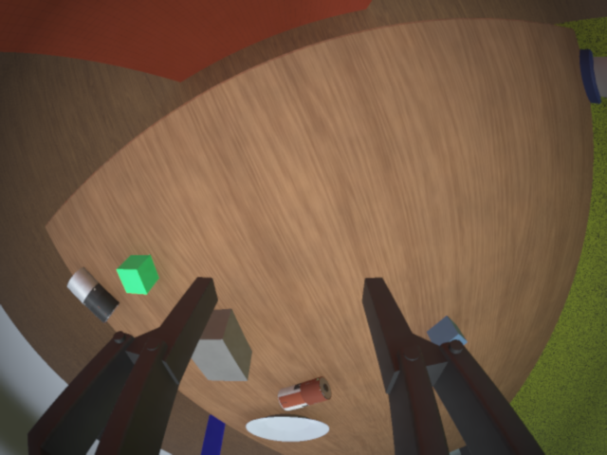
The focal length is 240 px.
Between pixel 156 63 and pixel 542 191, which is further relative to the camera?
pixel 156 63

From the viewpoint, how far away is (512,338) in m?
0.279

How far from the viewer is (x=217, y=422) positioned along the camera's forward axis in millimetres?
1640

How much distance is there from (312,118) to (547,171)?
10.30 inches

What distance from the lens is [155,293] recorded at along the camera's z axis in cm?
21.4

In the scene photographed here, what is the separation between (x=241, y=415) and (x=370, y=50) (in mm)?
516

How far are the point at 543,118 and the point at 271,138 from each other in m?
0.273

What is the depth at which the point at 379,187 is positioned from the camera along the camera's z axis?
176 millimetres

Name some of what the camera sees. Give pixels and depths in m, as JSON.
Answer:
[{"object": "plate", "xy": [287, 427], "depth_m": 0.345}, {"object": "block", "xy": [223, 349], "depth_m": 0.189}, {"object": "battery", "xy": [304, 393], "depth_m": 0.249}]

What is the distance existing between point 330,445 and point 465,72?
0.708 metres

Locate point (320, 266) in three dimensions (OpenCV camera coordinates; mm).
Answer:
(14, 33, 202)

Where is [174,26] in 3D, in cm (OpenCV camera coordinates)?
(-29.2, -45.7, 36.6)

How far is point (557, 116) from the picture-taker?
14.1 cm

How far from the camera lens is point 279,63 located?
13.9cm

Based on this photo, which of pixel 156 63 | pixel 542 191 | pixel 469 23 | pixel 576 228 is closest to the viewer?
pixel 469 23

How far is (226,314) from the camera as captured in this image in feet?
0.700

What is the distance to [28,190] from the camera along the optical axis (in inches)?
32.61
